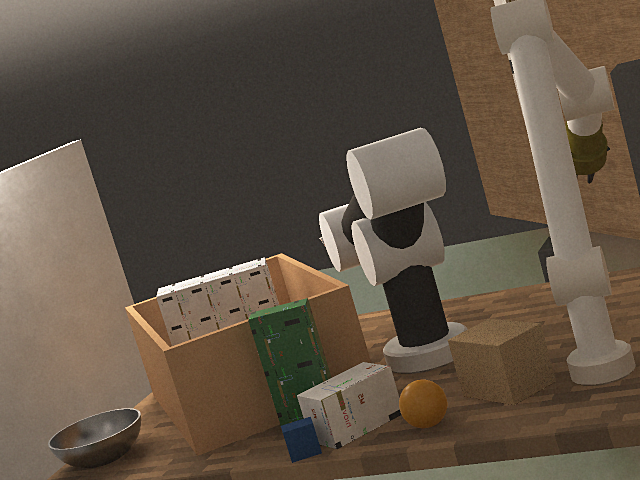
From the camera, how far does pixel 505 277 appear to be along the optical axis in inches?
228.03

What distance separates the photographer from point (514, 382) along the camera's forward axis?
178.5 centimetres

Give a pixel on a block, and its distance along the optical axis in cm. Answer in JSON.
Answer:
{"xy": [301, 439], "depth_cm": 181.0}

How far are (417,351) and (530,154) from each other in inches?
179.46

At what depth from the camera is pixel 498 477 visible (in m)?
3.74

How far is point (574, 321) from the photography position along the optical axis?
1.78 m

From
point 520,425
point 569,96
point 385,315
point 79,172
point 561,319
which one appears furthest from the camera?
point 79,172

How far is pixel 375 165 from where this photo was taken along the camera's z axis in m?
1.87

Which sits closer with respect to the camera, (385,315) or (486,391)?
(486,391)

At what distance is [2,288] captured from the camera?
2.30m

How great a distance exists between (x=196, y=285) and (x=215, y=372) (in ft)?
0.85

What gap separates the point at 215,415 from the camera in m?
1.96

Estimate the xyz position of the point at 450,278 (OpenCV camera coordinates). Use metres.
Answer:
(0.607, 0.179, 6.046)

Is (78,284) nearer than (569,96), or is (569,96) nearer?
(569,96)

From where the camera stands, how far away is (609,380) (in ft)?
5.77

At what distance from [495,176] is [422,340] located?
4.95 m

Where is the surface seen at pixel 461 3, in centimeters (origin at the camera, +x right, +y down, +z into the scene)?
(71.9, -120.2, 660.7)

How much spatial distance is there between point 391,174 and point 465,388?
325mm
